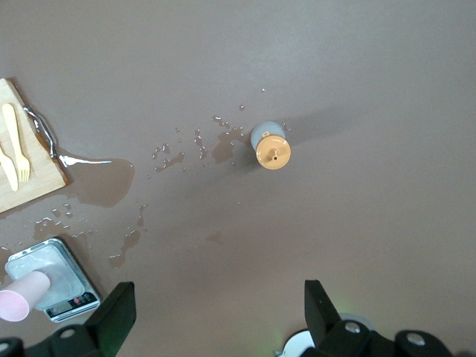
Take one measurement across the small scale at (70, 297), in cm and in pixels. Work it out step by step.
Actual size ≈ 20.3 cm
Edges: (29, 247), (74, 315)
Size in the image = √((74 − 29)² + (315 − 247)²) = 82 px
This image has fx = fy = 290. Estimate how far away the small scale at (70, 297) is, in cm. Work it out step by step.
Distance from the camera = focal length × actual size / size in the image = 290 × 20.3 / 82 = 71.8 cm
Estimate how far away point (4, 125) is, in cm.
58.5
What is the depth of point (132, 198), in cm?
64.3
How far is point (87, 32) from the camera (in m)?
0.550
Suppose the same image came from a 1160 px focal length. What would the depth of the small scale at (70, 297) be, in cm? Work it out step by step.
Distance from the camera = focal length × actual size / size in the image = 1160 × 20.3 / 82 = 287.2 cm
